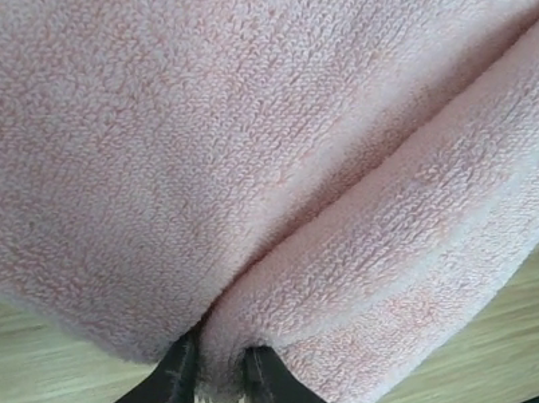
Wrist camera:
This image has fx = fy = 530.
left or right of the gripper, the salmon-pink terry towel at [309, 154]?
Right
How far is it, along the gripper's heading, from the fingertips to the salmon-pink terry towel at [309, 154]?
2.7 centimeters
